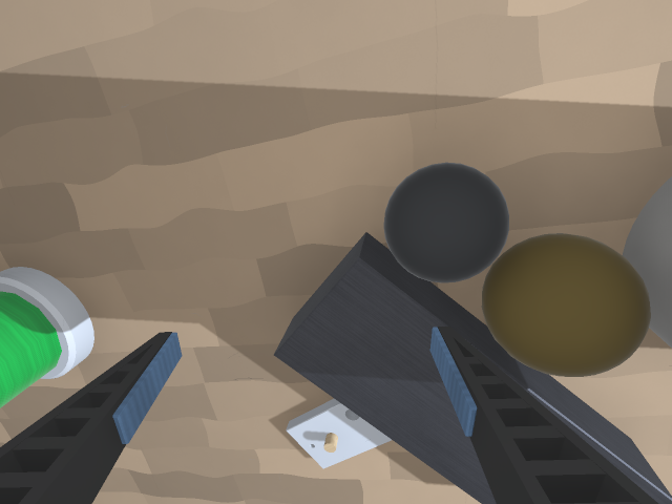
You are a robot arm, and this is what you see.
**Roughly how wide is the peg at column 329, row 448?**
Roughly 0.9 centimetres

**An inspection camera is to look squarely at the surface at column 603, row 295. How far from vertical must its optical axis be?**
Roughly 37°

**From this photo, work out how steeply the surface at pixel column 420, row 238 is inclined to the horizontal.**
Roughly 24°

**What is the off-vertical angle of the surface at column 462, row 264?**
Roughly 66°

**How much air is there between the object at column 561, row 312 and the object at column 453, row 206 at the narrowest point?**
Roughly 0.5 centimetres

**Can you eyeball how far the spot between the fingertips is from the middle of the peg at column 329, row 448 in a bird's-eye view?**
Roughly 15.1 centimetres

